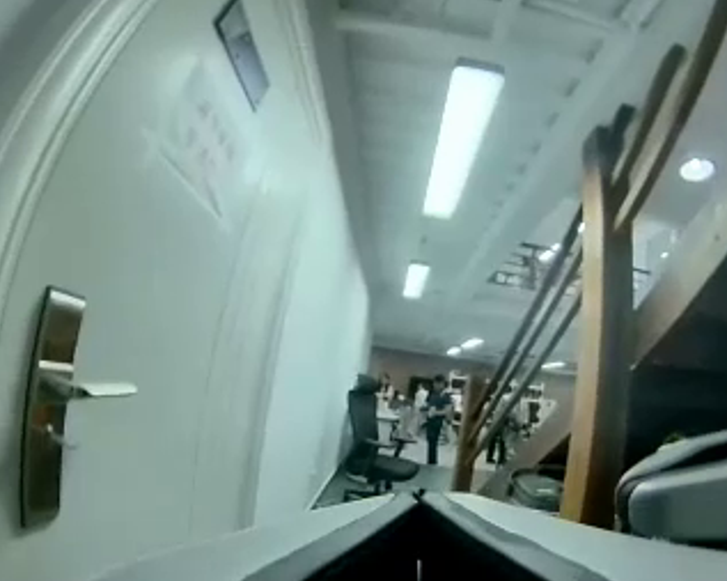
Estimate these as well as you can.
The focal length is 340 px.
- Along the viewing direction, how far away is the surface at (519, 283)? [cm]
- About 311.4 cm.
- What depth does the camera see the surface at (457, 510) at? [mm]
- 87 mm.
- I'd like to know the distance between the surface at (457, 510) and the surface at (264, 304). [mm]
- It's about 1209 mm.
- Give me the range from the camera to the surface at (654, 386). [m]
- I'd estimate 1.065 m.
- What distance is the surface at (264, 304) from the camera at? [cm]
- Its depth is about 123.4 cm.
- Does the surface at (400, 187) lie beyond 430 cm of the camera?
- no
